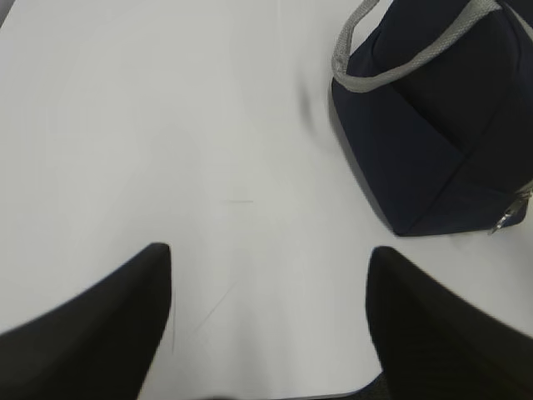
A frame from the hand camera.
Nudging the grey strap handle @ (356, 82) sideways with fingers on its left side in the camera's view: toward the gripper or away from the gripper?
away from the gripper

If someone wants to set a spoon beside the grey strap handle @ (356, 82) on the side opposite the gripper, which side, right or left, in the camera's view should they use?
right

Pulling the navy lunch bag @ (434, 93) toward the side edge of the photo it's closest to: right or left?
right

